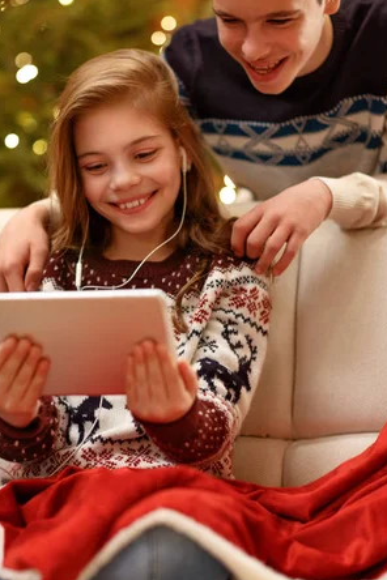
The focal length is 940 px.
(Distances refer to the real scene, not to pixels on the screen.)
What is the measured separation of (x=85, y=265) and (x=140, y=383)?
46cm

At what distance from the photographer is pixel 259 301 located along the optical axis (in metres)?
1.50

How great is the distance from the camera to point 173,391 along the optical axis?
47.4 inches

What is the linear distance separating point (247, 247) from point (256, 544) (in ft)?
1.71

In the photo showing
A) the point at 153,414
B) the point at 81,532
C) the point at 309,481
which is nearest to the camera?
the point at 81,532

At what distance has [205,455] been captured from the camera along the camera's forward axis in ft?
4.31

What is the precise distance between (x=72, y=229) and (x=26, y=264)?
101mm

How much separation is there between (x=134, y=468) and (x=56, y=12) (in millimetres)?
1767

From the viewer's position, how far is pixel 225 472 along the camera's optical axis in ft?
4.65

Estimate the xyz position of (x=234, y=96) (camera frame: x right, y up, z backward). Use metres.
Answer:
(0.08, 0.36, -1.73)

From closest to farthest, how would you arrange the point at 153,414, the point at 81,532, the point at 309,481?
the point at 81,532 → the point at 153,414 → the point at 309,481

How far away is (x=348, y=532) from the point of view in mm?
1159

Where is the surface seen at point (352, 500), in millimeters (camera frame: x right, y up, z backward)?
(206, -274, -1230)

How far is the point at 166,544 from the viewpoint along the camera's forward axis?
1047 mm

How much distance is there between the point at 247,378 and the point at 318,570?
0.40 m

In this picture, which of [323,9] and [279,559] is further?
[323,9]

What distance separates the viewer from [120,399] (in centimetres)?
148

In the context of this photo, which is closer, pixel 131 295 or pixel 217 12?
pixel 131 295

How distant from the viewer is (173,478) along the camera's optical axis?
1158 millimetres

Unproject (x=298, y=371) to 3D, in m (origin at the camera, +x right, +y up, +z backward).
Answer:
(0.18, -0.14, -1.59)

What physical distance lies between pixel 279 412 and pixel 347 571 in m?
0.50

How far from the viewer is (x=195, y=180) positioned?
1.63 metres

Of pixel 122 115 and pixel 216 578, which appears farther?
pixel 122 115
